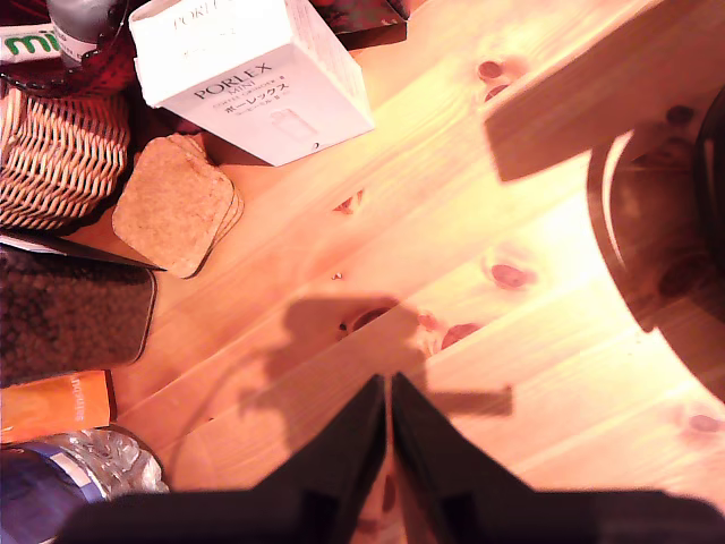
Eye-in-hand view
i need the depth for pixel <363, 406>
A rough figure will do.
The depth is 110 millimetres.
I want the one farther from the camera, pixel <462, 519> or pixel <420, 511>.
I'd go with pixel <420, 511>.
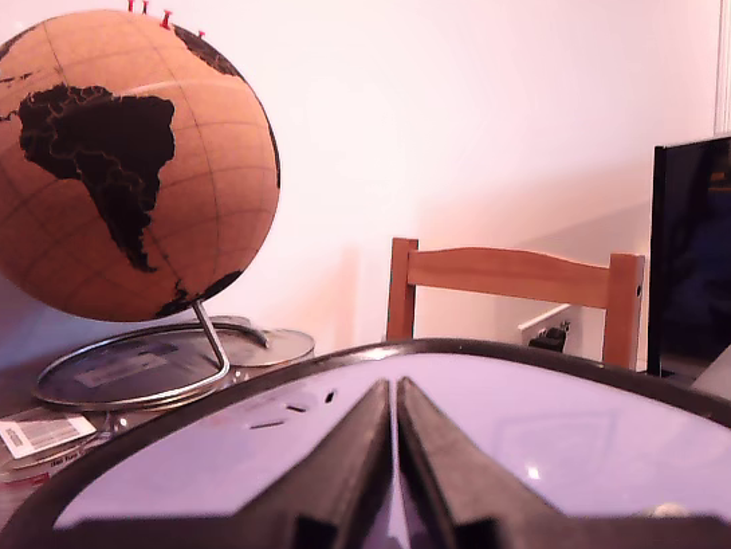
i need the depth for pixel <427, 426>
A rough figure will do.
The depth is 107 millimetres.
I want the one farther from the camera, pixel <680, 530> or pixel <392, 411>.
I'd go with pixel <392, 411>.
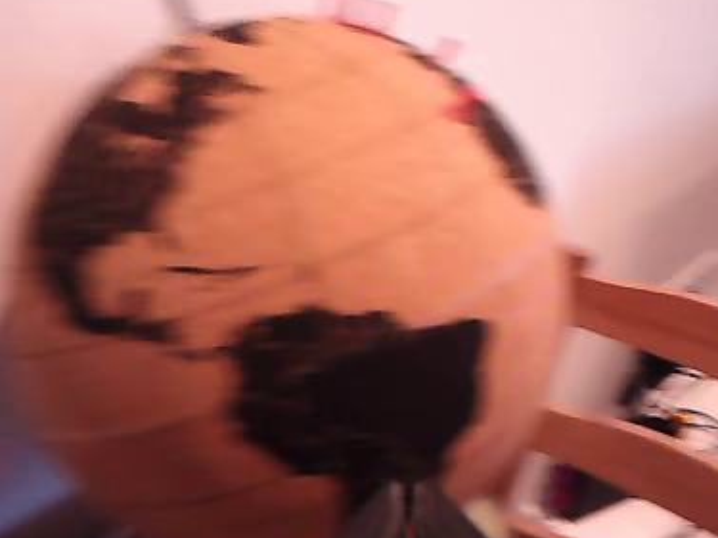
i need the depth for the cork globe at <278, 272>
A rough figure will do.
The depth is 306 millimetres.
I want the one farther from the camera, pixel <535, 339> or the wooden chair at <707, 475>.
I'd go with the wooden chair at <707, 475>.
